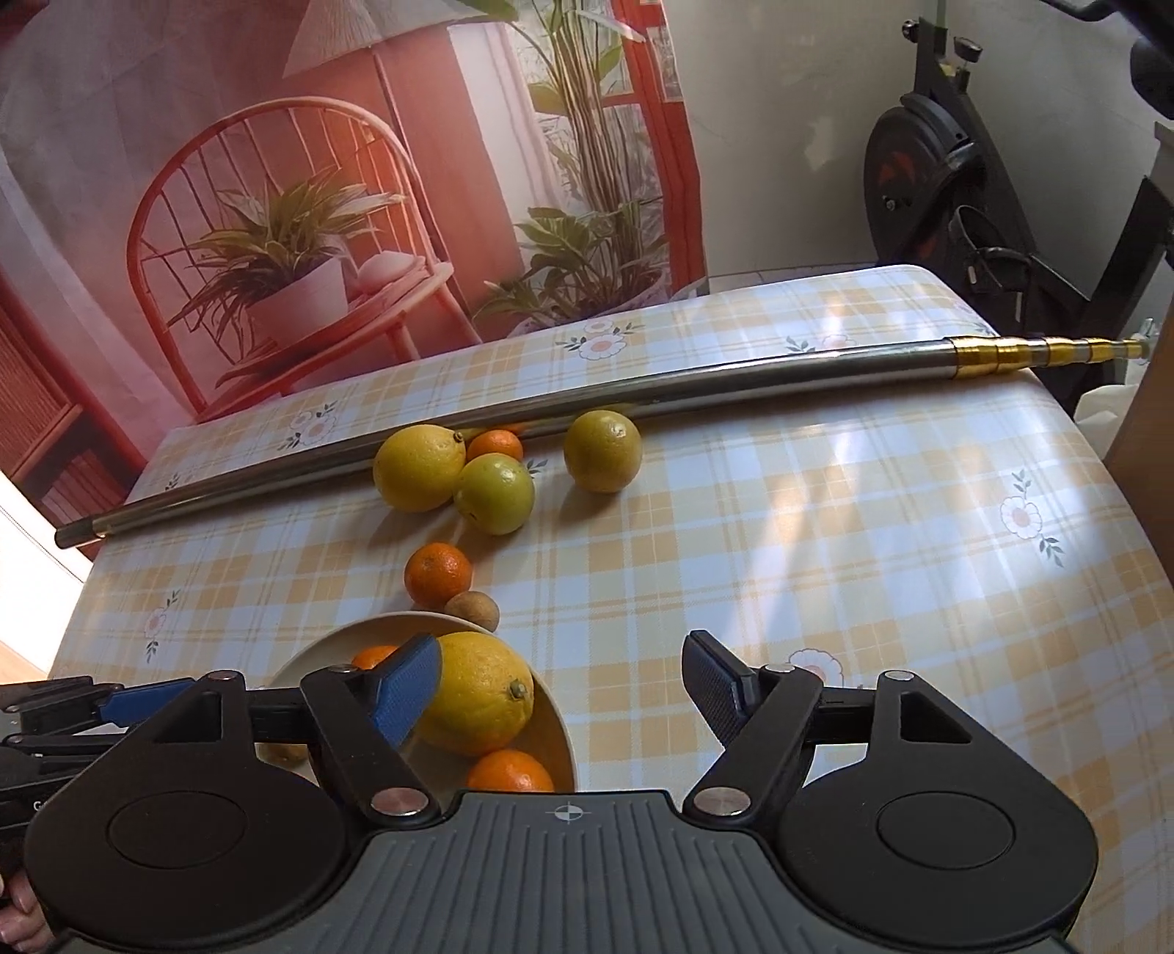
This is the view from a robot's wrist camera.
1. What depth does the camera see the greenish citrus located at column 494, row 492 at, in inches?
11.8in
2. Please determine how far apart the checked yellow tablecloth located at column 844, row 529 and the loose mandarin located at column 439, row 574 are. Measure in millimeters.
219mm
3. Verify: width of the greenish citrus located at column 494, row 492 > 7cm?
nope
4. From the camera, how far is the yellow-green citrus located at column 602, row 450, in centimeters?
30.1cm
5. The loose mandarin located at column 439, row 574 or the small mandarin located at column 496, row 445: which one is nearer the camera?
the loose mandarin
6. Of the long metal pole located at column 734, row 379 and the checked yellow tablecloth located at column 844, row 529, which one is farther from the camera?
the long metal pole
